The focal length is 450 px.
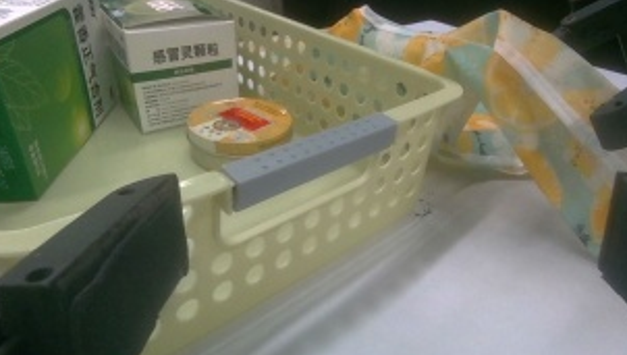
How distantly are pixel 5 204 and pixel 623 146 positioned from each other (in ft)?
1.018

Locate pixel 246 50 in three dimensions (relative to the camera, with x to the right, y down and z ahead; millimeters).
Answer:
(-53, -101, 361)

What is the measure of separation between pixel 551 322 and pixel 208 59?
0.273 m

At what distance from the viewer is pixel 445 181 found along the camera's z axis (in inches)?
11.91

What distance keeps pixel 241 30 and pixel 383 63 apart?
147 mm

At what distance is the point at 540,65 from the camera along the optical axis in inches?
8.73

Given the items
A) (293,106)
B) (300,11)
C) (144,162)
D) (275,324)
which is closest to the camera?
(275,324)

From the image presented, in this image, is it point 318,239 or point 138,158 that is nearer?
point 318,239

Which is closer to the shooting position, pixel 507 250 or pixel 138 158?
pixel 507 250

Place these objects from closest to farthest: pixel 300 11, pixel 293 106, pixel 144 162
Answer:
pixel 144 162 → pixel 293 106 → pixel 300 11

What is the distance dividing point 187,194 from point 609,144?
0.170 metres

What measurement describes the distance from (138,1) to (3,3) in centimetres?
10.6

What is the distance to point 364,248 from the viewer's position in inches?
9.58

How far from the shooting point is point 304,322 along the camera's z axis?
0.662 ft

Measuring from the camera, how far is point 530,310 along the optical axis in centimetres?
21.1

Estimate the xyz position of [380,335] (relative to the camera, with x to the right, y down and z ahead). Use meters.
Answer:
(0.030, 0.069, 0.197)

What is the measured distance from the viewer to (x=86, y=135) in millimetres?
319

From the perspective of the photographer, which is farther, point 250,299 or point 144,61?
point 144,61

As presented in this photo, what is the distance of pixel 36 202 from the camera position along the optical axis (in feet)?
0.860

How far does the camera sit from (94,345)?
6.7 cm

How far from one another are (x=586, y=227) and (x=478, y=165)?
0.094 meters

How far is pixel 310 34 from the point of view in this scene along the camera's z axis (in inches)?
11.75

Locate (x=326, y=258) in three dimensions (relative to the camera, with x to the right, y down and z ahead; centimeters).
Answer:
(0.7, 4.0, 22.7)
